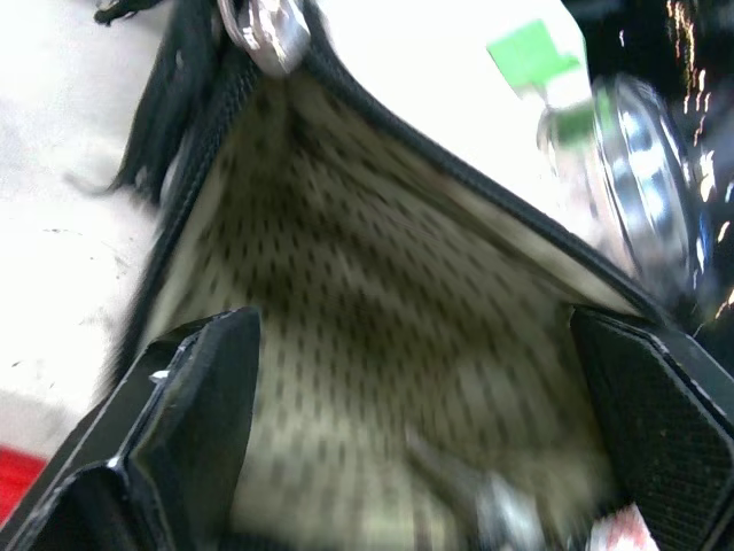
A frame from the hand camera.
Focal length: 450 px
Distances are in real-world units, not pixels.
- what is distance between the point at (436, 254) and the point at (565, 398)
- around 2.1 inches
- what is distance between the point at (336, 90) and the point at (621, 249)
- around 15.7 inches
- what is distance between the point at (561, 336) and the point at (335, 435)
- around 3.0 inches
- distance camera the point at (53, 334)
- around 5.0 inches
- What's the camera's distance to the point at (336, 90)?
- around 3.3 inches
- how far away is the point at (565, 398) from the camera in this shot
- around 3.9 inches
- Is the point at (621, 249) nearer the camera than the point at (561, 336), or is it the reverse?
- the point at (561, 336)
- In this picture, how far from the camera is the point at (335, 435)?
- around 5.6 inches
